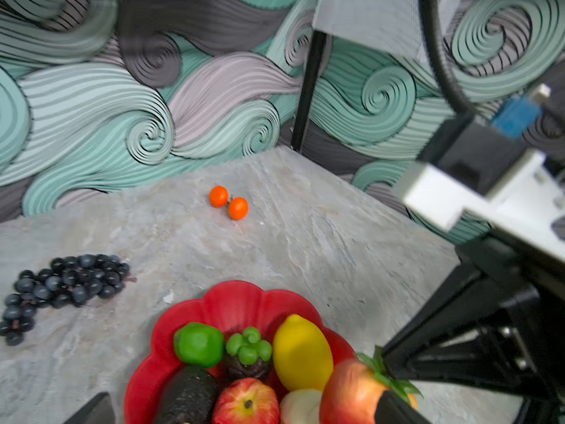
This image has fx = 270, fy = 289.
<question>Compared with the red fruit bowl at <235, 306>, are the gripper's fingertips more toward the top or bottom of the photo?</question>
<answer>bottom</answer>
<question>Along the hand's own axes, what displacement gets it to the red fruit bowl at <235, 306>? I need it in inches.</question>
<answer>0.4 inches left, then 6.1 inches down, then 9.7 inches forward</answer>
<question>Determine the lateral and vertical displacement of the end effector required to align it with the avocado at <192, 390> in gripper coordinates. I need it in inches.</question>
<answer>1.9 inches left, then 6.0 inches down</answer>
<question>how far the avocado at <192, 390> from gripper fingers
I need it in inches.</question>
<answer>7.9 inches</answer>
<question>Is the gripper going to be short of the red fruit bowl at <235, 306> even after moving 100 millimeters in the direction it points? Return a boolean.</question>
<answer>true</answer>
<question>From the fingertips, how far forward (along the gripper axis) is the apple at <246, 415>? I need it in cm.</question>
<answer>9.7 centimeters</answer>
